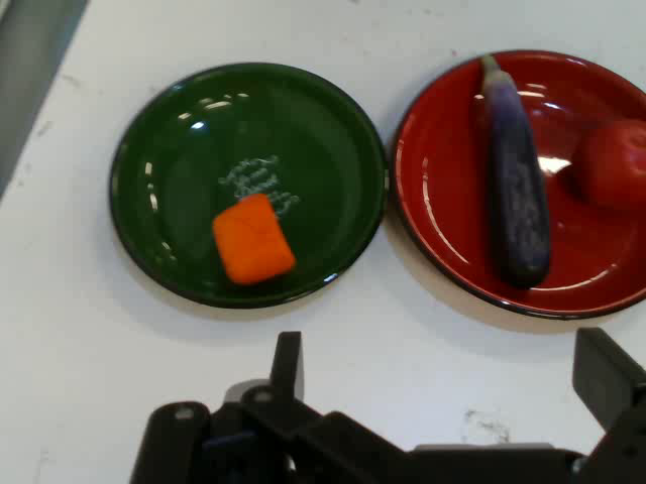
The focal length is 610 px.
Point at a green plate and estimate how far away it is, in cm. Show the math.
Location: (162, 232)
Edge pixels: (109, 185), (387, 185)
Apparent size = 387 - 109 = 278 px
Actual size: about 22.1 cm
Depth = focal length * actual size / apparent size = 610 * 22.1 / 278 = 48.5 cm
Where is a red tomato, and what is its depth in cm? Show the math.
Location: (614, 161)
Edge pixels: (607, 122), (607, 209)
Apparent size = 209 - 122 = 87 px
Actual size: about 7.0 cm
Depth = focal length * actual size / apparent size = 610 * 7.0 / 87 = 49.1 cm
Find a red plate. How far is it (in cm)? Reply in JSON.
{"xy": [444, 261], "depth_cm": 46.6}
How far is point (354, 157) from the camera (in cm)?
51.6
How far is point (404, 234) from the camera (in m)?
0.507
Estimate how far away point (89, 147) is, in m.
0.537
